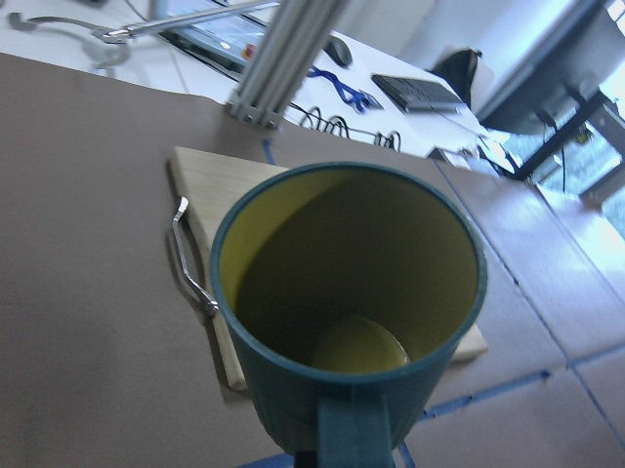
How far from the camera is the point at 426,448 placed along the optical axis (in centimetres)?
44.7

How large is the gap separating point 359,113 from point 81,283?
0.77 metres

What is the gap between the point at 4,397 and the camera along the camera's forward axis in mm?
253

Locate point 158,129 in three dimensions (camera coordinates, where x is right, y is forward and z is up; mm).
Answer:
(-157, 463, 110)

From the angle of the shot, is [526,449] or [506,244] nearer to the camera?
[526,449]

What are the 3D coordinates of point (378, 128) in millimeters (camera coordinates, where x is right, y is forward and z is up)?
(143, 992, 237)

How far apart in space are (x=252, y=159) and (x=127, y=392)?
322 mm

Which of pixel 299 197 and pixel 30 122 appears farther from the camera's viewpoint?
pixel 30 122

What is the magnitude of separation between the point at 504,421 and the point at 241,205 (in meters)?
0.54

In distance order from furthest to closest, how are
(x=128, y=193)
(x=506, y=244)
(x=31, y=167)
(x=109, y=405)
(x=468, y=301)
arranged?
(x=506, y=244)
(x=128, y=193)
(x=31, y=167)
(x=109, y=405)
(x=468, y=301)

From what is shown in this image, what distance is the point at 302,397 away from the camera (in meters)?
0.11

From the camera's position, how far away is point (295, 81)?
560 mm

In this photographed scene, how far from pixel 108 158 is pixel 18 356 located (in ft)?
0.63

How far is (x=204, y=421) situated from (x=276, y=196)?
0.788 feet

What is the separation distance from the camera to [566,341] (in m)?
0.75

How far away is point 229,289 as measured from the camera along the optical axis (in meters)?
0.14

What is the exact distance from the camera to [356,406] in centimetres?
10.5

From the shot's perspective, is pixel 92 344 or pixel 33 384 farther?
pixel 92 344

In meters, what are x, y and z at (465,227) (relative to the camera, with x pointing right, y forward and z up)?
(0.045, 0.133, 0.003)

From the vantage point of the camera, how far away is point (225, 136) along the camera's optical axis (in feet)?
1.75

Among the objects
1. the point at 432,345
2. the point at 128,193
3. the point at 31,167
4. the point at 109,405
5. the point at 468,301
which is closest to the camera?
the point at 468,301

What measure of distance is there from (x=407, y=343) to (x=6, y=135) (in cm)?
33.7

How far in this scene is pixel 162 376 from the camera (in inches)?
12.68
